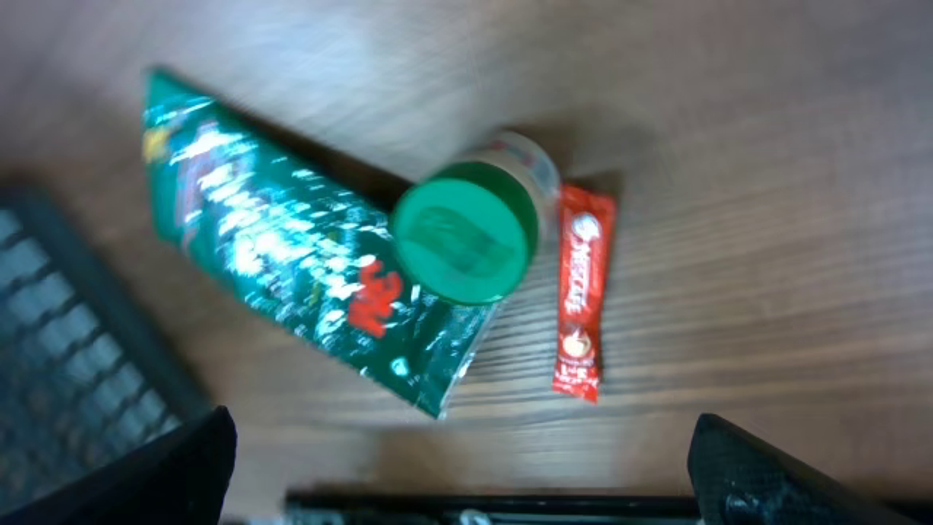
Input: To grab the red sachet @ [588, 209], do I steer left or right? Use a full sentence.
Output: Compared with the jaws, the red sachet is off to the right.
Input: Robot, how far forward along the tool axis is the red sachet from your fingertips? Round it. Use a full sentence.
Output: Measured along the approach axis, the fingertips are short of the red sachet by 0.18m.
